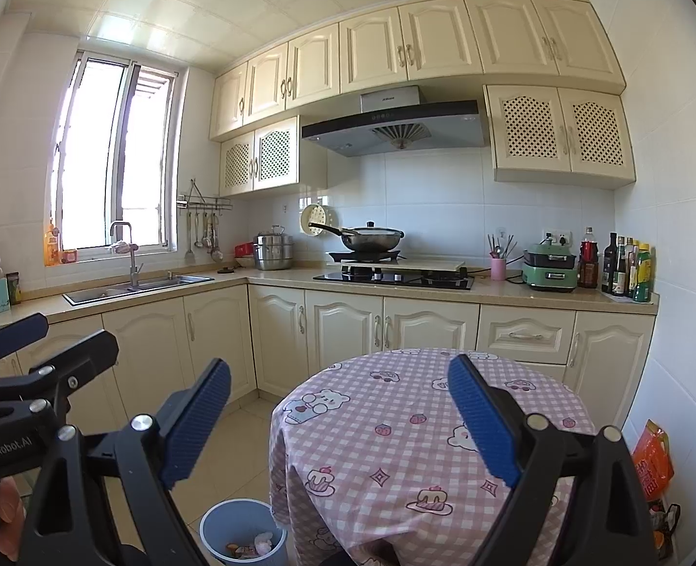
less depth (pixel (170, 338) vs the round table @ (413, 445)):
the round table @ (413, 445)
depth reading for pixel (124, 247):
1274 mm
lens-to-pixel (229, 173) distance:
1947 mm
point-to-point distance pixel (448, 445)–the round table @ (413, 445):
53 mm
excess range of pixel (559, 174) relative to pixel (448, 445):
692 mm
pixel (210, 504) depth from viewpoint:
844 mm
